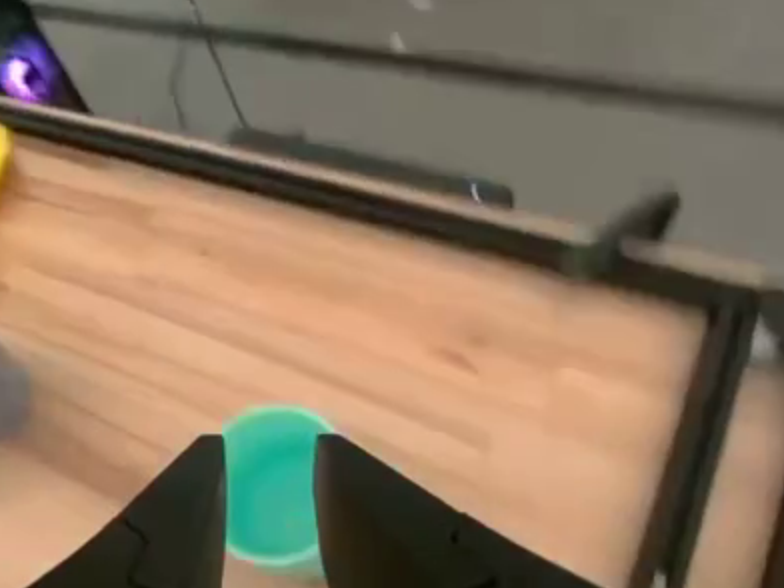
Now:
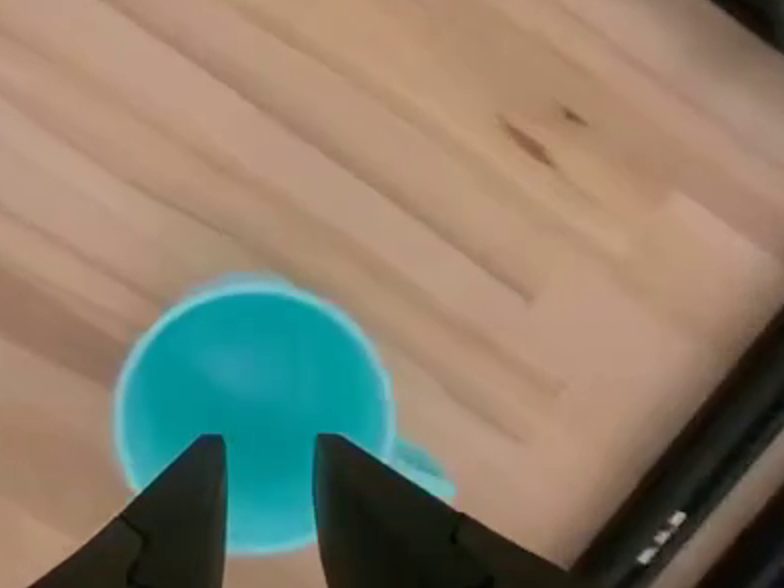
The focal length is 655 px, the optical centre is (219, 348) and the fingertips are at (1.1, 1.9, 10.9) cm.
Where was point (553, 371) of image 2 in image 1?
[518, 491]
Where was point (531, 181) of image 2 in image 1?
[462, 378]
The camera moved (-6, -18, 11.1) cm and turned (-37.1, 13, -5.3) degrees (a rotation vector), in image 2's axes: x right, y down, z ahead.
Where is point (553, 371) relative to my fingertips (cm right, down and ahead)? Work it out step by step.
Same point in image 1: (518, 491)
Lens distortion: small
With the camera's turn undone = (518, 491) rotated by (37.1, -13, 5.3) degrees = (367, 71)
Disparity in y = 71 − 371 = -300 px
Pixels from centre = 71 − 348 = -277 px
Depth = (focal length × move down − pixels from centre × move ahead) / disparity = (655 × (-18) − (-277) × 11.1) / (-300) = (-11790 − (-3074.7)) / (-300) = -8715.3 / (-300) = 29.1 cm
Right of the camera = (x − centre x) × depth / focal length = (553 − 219) × 29.1 / 655 = 14.8 cm
Down from the camera = (y − centre y) × depth / focal length = (371 − 348) × 29.1 / 655 = 1.0 cm
From the fingertips = (right, down, depth) − fingertips = (14.8, 1.0, 29.1) − (1.1, 1.9, 10.9) = (13.7, -0.9, 18.2) cm
Is that point where the fingertips would close? no
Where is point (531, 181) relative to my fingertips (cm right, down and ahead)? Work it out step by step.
Same point in image 1: (462, 378)
Lens distortion: small
With the camera's turn undone = (462, 378) rotated by (37.1, -13, 5.3) degrees = (346, -68)
Disparity in y = -68 − 181 = -249 px
Pixels from centre = -68 − 348 = -416 px
Depth = (focal length × move down − pixels from centre × move ahead) / disparity = (655 × (-18) − (-416) × 11.1) / (-249) = (-11790 − (-4617.6)) / (-249) = -7172.4 / (-249) = 28.8 cm
Right of the camera ≈ 13.8 cm
Down from the camera ≈ -7.5 cm
From the fingertips = (right, down, depth) − fingertips = (13.8, -7.5, 28.8) − (1.1, 1.9, 10.9) = (12.7, -9.4, 17.9) cm
Is that point where the fingertips would close? no
